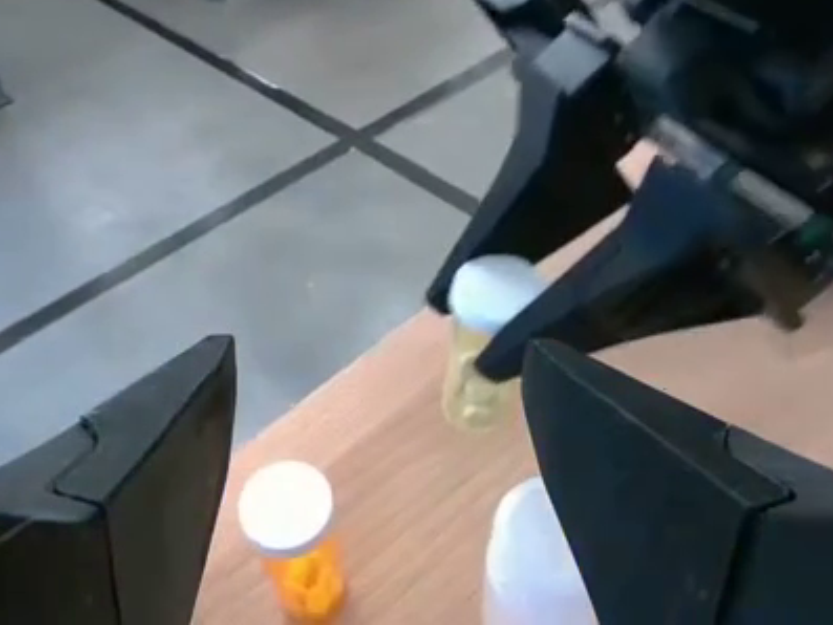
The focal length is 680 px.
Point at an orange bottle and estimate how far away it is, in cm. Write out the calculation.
Location: (288, 489)
Endpoints: (256, 548), (333, 537)
Span in pixels = √((333 − 256)² + (548 − 537)²) = 78 px
Real span ≈ 2.2 cm
Depth = focal length × real span / span in pixels = 680 × 2.2 / 78 = 19.2 cm
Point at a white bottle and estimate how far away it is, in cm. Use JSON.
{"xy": [534, 582], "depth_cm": 17.0}
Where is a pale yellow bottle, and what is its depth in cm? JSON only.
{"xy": [498, 286], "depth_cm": 19.6}
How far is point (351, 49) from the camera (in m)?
2.68
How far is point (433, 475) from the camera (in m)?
0.26
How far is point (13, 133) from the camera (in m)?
2.51
